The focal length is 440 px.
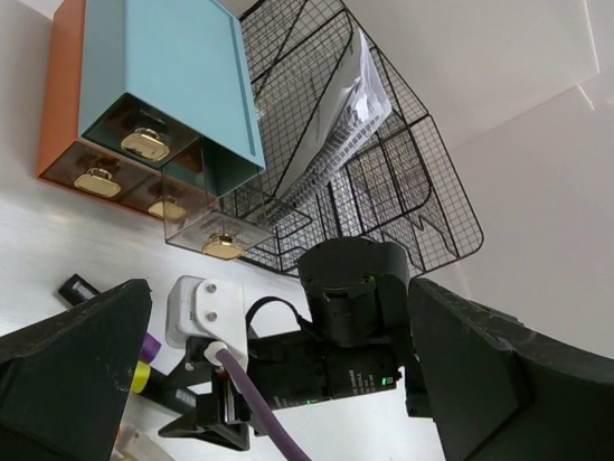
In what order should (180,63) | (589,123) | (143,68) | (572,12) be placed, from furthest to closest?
(589,123), (572,12), (180,63), (143,68)

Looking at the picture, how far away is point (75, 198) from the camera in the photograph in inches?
16.57

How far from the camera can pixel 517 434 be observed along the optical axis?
3.14 inches

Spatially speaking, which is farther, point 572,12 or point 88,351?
point 572,12

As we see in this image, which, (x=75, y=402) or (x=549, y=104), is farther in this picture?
(x=549, y=104)

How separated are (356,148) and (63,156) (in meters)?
0.347

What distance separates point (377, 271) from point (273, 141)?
404mm

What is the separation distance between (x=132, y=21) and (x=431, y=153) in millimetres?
809

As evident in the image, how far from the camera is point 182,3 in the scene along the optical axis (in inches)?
17.82

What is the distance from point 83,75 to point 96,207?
127 millimetres

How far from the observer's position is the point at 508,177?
96.6 centimetres

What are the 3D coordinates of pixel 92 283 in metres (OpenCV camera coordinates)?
(-0.200, 0.049, 0.398)

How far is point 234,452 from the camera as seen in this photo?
44.7 cm

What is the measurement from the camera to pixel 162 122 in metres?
0.362

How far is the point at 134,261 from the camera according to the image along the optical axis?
1.468ft

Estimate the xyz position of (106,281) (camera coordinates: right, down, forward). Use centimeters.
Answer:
(-19.2, 4.9, 41.1)

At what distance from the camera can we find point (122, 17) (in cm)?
37.1

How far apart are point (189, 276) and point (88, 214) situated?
0.211 meters

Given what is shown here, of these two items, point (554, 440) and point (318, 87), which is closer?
point (554, 440)

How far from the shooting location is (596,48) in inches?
34.34

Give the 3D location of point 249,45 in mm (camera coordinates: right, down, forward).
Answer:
(-88, -284, 673)

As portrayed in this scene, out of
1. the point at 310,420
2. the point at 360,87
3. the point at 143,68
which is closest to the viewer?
the point at 143,68

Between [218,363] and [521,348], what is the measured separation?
207mm
